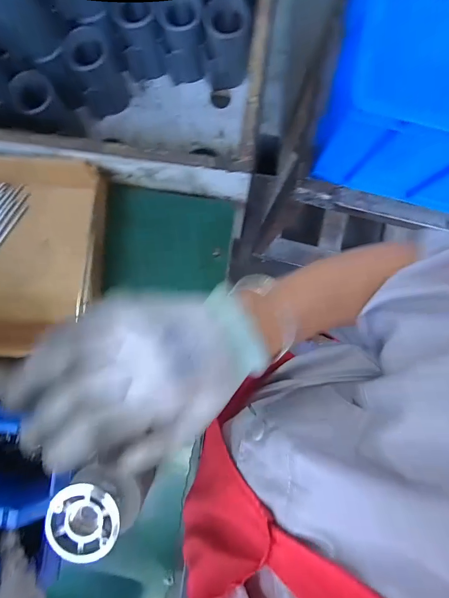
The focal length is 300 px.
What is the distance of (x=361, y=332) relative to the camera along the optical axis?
24.0cm

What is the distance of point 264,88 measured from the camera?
408mm

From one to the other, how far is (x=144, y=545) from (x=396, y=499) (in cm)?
55.8

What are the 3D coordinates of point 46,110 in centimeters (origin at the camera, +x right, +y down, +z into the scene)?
(-31.5, -33.4, 53.6)

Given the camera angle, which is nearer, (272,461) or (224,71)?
(272,461)

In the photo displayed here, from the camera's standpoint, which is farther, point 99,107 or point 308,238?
point 308,238

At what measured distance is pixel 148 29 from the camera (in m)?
0.562

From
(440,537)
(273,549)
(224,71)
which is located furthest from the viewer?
(224,71)

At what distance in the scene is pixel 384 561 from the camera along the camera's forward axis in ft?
0.441

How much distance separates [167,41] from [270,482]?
0.741 m

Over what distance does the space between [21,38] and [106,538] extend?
0.787 m

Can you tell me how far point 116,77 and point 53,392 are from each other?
2.238 ft

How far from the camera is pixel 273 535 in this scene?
0.187 metres

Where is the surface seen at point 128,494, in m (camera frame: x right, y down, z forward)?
(-0.112, 0.228, 0.353)

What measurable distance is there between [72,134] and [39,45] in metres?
0.150

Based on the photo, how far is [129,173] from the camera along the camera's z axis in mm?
395

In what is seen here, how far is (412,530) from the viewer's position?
12.6cm

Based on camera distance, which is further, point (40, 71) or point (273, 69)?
point (40, 71)

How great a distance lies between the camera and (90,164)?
37.8cm

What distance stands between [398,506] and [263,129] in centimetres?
42.4

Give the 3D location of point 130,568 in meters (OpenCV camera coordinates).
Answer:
(-0.155, 0.444, 0.498)

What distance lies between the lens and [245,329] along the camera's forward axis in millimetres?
204

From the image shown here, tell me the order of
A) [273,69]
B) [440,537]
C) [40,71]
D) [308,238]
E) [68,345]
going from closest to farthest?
1. [440,537]
2. [68,345]
3. [273,69]
4. [40,71]
5. [308,238]
